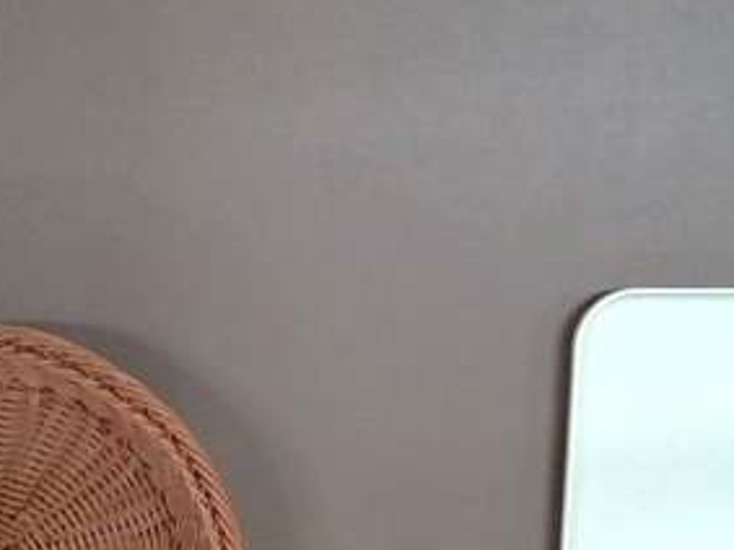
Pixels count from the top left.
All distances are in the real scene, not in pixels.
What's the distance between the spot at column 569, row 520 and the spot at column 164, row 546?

Around 23.9 cm.

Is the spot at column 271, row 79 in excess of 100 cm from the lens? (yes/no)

no

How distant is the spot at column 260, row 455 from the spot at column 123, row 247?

approx 14.2 cm

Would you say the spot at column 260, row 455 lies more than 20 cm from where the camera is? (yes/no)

yes

